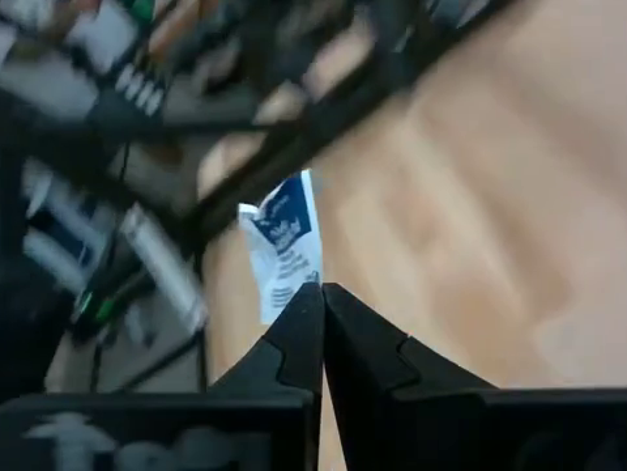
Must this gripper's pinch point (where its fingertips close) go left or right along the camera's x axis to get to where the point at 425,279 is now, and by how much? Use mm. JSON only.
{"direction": "right", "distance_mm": 83}

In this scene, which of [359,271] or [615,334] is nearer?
[615,334]

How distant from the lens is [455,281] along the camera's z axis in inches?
12.77

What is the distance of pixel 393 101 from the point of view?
468 millimetres

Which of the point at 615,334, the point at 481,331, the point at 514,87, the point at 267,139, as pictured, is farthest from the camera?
the point at 267,139

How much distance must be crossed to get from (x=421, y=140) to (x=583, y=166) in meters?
0.14

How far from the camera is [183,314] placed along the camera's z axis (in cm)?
51.7

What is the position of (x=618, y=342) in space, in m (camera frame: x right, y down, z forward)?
(0.171, 0.060, 0.247)

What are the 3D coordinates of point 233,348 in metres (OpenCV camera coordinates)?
(-0.084, 0.117, 0.437)

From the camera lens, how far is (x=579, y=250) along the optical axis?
11.16 inches

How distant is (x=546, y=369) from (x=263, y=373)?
0.25 metres

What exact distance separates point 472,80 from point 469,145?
79 mm

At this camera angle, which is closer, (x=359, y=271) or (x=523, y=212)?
(x=523, y=212)

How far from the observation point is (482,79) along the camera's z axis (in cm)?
40.5

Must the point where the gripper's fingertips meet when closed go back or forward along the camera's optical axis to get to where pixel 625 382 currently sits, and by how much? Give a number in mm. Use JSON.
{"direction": "forward", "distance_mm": 128}

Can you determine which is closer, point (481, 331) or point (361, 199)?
point (481, 331)

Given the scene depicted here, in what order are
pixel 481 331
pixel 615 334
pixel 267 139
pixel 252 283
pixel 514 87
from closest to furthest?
1. pixel 615 334
2. pixel 481 331
3. pixel 514 87
4. pixel 252 283
5. pixel 267 139

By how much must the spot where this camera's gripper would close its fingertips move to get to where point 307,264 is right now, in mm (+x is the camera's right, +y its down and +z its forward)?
(-6, -10, 10)

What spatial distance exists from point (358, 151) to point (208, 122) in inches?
6.68

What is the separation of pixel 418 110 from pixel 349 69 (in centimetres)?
13.0

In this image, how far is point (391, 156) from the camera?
43.1cm

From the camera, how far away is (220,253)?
53.5cm

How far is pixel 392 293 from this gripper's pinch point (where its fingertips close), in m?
0.25

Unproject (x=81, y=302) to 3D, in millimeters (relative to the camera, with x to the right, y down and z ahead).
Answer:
(-355, 103, 631)

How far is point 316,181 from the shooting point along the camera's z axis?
485mm

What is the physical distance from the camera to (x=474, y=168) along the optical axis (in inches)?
14.29

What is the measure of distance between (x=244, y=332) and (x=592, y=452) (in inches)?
16.55
